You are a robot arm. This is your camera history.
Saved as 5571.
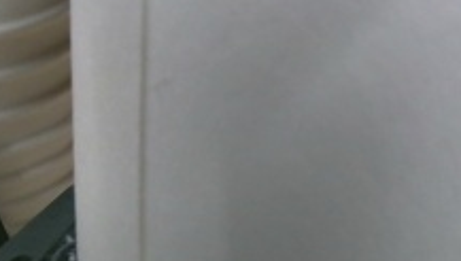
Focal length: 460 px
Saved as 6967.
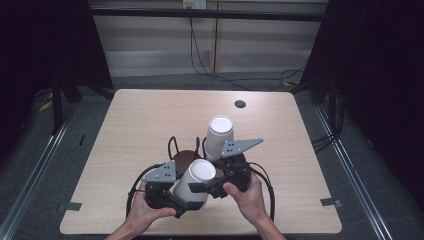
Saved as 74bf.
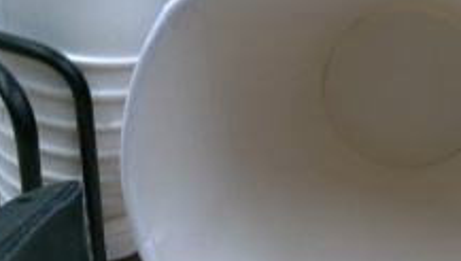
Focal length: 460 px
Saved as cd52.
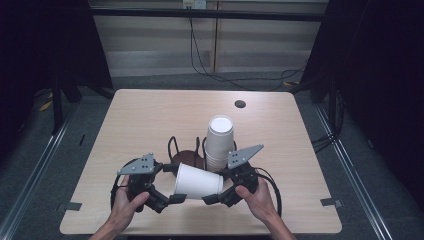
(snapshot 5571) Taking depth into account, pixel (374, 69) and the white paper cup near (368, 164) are 0.011 m apart.
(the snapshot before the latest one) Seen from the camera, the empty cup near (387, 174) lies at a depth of 0.153 m.
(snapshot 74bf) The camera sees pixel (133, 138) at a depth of 0.071 m.
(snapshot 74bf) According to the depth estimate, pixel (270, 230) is 0.098 m from the camera.
